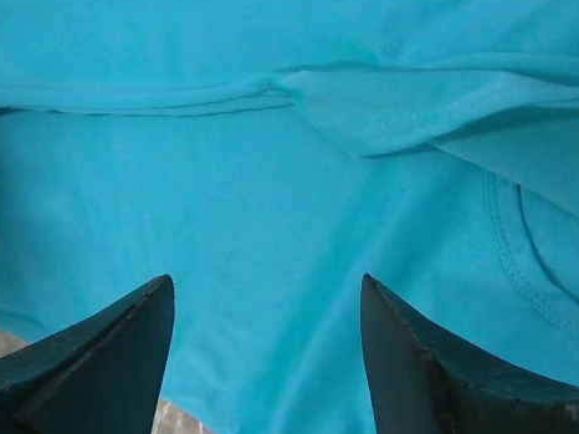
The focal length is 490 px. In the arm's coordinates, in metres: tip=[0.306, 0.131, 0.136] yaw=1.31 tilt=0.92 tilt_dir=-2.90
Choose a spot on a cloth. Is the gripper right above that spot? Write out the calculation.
Cloth: at (272, 219)
Going straight down, the gripper lands at: (399, 244)
Gap right in the picture ~ -0.077 m
Gap up in the picture ~ 0.009 m
Picture right, in the arm's axes = (cos(yaw), sin(yaw)) = (cos(1.31), sin(1.31)) = (0.258, 0.966)
Picture up, in the arm's axes = (-sin(yaw), cos(yaw)) = (-0.966, 0.258)
Move = gap right * picture right + gap up * picture up = -0.077 * (0.258, 0.966) + 0.009 * (-0.966, 0.258) = (-0.029, -0.072) m
New position = tip + move = (0.306, 0.131) + (-0.029, -0.072) = (0.277, 0.059) m
Length of the move = sqrt((-0.029)**2 + (-0.072)**2) = 0.078 m
Lined up (within 0.02 m)? 0.078 >= 0.02, so no
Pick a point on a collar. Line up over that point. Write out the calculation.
Collar: at (570, 294)
Going straight down, the gripper lands at: (399, 244)
Gap right in the picture ~ 0.077 m
Gap up in the picture ~ -0.017 m
Picture right, in the arm's axes = (cos(yaw), sin(yaw)) = (cos(1.31), sin(1.31)) = (0.258, 0.966)
Picture up, in the arm's axes = (-sin(yaw), cos(yaw)) = (-0.966, 0.258)
Move = gap right * picture right + gap up * picture up = 0.077 * (0.258, 0.966) + (-0.017) * (-0.966, 0.258) = (0.036, 0.070) m
New position = tip + move = (0.306, 0.131) + (0.036, 0.070) = (0.342, 0.201) m
Length of the move = sqrt(0.036**2 + 0.070**2) = 0.079 m
Lined up already (within 0.02 m)? 0.079 >= 0.02, so no
